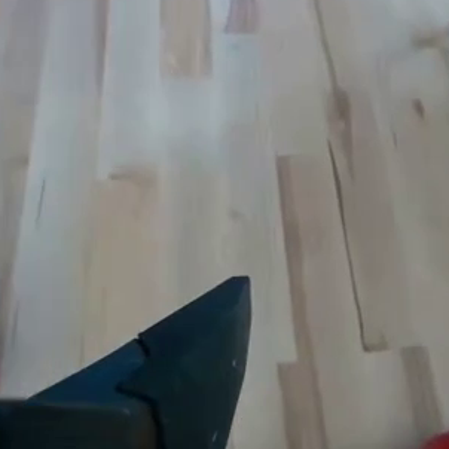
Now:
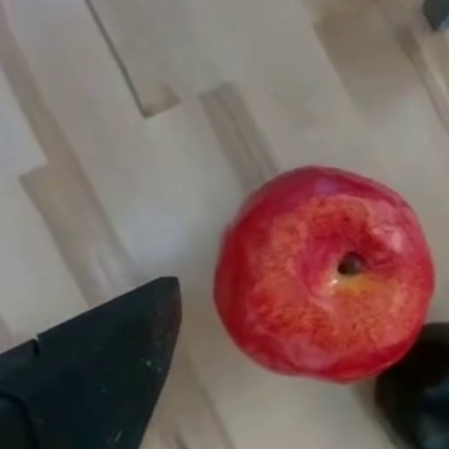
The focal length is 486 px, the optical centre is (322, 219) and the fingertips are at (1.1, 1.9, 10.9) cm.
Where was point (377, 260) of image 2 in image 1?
out of view
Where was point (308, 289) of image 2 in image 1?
out of view
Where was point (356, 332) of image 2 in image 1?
out of view
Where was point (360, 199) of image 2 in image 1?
out of view
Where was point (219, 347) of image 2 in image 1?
out of view
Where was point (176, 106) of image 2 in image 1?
[386, 350]
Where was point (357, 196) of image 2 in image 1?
out of view
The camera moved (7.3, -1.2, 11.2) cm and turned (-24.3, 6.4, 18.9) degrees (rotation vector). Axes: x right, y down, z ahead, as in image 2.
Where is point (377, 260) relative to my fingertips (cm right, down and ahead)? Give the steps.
In image 1: out of view, so can't triangulate
Depth by eye ≈ 15.5 cm
Right of the camera = (x − centre x) × depth / focal length = (377 − 322) × 15.5 / 486 = 1.8 cm
Down from the camera = (y − centre y) × depth / focal length = (260 − 219) × 15.5 / 486 = 1.3 cm
Offset = (right, down, depth) − fingertips = (1.8, 1.3, 15.5) − (1.1, 1.9, 10.9) = (0.7, -0.6, 4.6) cm
If I closed now, would that point be between the fingertips? no
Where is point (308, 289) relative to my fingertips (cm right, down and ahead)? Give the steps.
In image 1: out of view, so can't triangulate
Depth by eye ≈ 14.9 cm
Right of the camera = (x − centre x) × depth / focal length = (308 − 322) × 14.9 / 486 = -0.4 cm
Down from the camera = (y − centre y) × depth / focal length = (289 − 219) × 14.9 / 486 = 2.1 cm
Offset = (right, down, depth) − fingertips = (-0.4, 2.1, 14.9) − (1.1, 1.9, 10.9) = (-1.5, 0.2, 4.0) cm
If I closed now, would that point be between the fingertips? no
